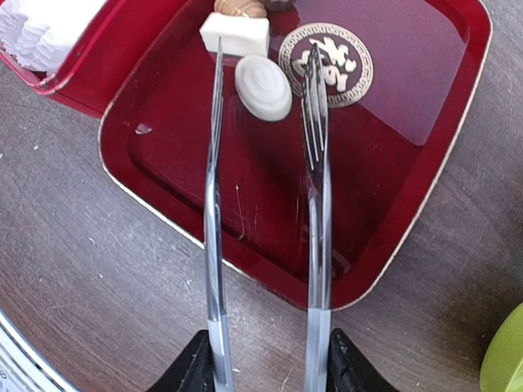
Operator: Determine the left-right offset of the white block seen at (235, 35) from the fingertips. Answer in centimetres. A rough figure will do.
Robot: 2 centimetres to the left to line up with the white block seen at (235, 35).
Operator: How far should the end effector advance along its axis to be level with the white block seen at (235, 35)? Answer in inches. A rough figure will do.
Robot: Looks like 3 inches.
